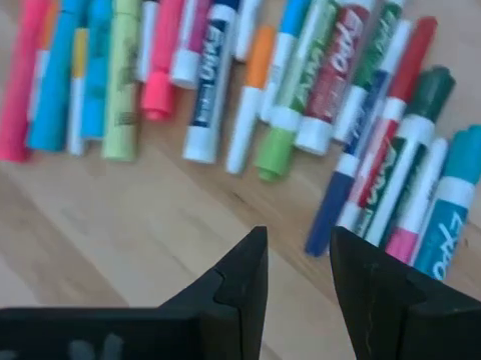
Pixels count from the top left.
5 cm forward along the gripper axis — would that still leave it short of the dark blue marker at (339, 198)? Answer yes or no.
yes

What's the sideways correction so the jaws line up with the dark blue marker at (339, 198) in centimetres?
My estimate is 2.7 cm right.

